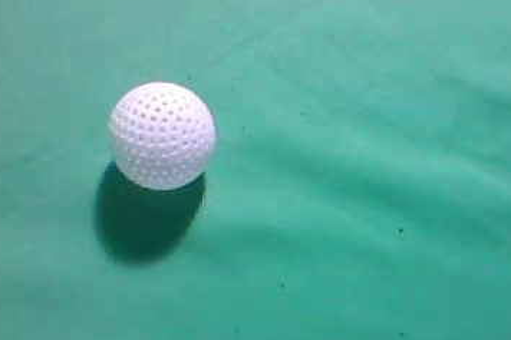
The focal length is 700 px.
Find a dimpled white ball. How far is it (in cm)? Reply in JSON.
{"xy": [161, 124], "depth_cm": 24.9}
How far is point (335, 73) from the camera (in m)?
0.30
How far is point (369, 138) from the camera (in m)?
0.29
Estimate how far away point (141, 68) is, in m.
0.29
